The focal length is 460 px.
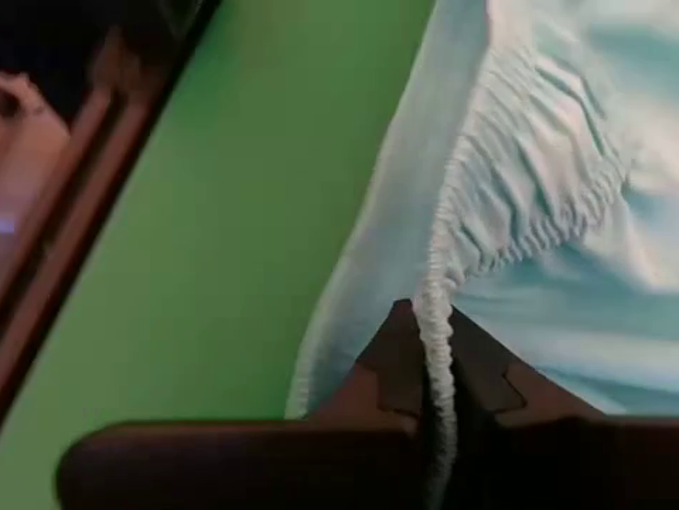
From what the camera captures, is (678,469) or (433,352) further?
(433,352)

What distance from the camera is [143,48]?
0.539ft

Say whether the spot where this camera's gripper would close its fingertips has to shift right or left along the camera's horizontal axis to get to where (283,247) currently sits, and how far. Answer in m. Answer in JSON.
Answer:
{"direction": "left", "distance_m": 0.038}

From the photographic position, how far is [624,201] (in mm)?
143

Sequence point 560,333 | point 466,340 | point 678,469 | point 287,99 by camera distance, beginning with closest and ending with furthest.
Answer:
point 678,469
point 466,340
point 560,333
point 287,99

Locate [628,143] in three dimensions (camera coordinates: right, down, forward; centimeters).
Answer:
(10.0, -3.9, 15.1)

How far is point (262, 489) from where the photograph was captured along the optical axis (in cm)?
3.7

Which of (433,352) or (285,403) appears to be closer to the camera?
(433,352)

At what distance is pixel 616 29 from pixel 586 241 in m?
0.085

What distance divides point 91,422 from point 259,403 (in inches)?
1.91

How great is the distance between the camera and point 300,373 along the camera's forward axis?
146 mm

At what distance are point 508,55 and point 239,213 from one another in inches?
4.18

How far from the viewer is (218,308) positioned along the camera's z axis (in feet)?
0.497

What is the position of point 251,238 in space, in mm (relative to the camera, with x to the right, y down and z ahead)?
(-30, -5, 159)

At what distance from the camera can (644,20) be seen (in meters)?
0.157

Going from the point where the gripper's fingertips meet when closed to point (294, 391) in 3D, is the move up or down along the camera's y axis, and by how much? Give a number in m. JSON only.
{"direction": "down", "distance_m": 0.024}

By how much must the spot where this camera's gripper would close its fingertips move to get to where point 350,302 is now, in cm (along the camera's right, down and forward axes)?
(-1.5, -0.3, 4.2)

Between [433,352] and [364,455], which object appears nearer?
[364,455]

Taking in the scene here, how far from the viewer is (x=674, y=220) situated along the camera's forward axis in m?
0.142

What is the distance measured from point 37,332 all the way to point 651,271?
0.629 ft

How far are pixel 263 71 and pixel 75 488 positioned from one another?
166 millimetres

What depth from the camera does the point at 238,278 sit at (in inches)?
6.08

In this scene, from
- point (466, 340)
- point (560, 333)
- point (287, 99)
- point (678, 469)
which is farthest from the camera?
point (287, 99)

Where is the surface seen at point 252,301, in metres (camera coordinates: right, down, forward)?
(-0.028, 0.015, 0.153)

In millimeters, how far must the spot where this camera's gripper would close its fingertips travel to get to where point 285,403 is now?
57

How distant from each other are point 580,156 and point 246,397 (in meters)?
0.131

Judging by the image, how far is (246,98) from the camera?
175mm
